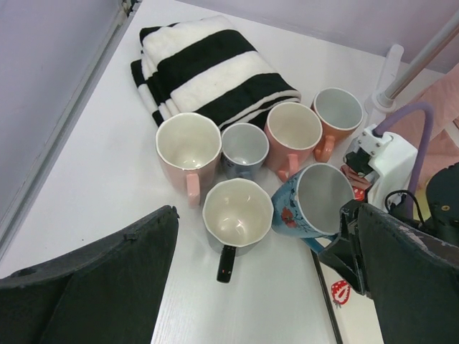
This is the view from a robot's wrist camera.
**If I tell a helper to swap the blue mug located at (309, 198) with the black handle, in which direction would they carry the black handle across the image, right or left?**
right

**Seen from the camera, in which direction would pushing the blue mug sideways first bring it nearer to the black handle: left or right?**
left

